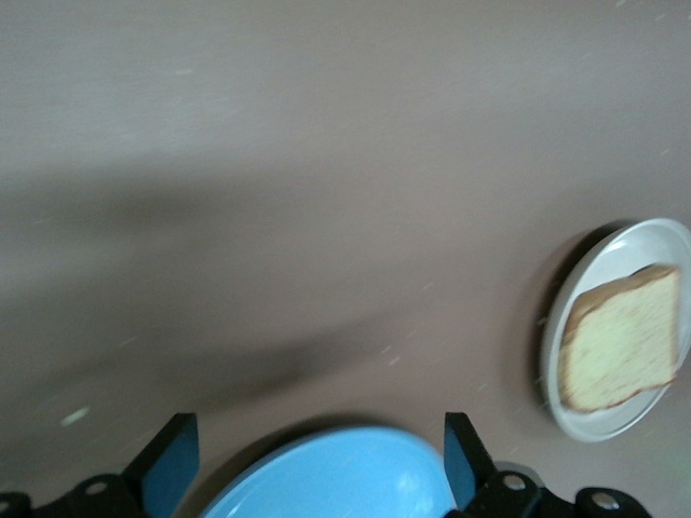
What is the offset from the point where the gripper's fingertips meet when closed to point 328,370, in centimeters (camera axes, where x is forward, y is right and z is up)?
(9.9, -0.2, -0.5)

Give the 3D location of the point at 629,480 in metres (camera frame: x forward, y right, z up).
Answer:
(0.466, 0.315, -0.244)

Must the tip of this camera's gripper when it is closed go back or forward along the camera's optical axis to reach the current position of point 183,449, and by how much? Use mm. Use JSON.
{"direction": "back", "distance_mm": 27}

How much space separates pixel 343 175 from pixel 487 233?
119 millimetres

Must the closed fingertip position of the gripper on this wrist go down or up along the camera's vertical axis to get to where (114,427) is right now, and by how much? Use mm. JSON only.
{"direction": "down", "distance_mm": 23}

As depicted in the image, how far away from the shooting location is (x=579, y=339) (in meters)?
0.333

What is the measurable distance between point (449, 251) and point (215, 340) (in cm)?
16.1

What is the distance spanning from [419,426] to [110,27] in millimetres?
300

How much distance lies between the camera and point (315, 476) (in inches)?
10.59

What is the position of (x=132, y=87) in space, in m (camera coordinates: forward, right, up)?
(0.187, -0.098, 0.079)

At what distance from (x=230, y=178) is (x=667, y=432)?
560mm

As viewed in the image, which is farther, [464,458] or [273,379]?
[273,379]

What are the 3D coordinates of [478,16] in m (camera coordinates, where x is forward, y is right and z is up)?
(0.256, 0.080, 0.152)

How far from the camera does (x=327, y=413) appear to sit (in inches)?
10.64

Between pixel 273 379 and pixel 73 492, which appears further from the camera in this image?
pixel 273 379

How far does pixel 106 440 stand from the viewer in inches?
8.45

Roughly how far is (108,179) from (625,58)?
1.203ft

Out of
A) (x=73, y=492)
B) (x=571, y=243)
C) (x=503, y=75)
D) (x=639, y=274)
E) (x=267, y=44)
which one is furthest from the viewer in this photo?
(x=639, y=274)

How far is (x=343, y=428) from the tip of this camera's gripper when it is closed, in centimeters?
10.9

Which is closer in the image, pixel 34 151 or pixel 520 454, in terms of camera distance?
pixel 34 151

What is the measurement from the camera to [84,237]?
0.629 feet

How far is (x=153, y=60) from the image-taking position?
0.618 ft

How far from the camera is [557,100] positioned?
29.8 centimetres

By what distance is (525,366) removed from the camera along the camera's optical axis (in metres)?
0.346

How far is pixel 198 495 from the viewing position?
243mm

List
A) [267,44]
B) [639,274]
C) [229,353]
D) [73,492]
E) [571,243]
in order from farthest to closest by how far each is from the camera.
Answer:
[639,274] → [571,243] → [229,353] → [267,44] → [73,492]

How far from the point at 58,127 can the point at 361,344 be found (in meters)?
0.196
